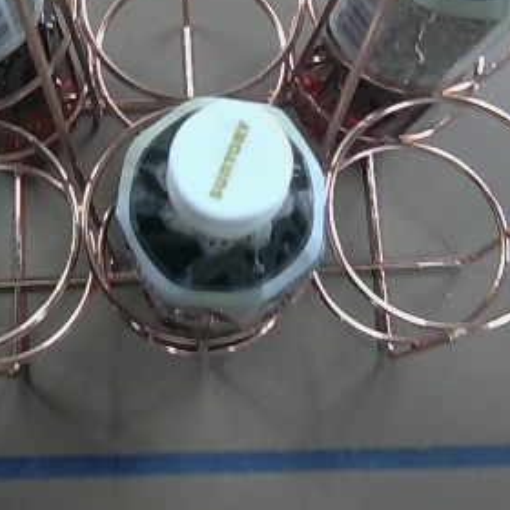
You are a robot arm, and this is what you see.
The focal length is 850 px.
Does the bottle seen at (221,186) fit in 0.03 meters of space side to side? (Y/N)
N

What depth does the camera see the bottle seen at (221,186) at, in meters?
Somewhere near 0.200 meters.

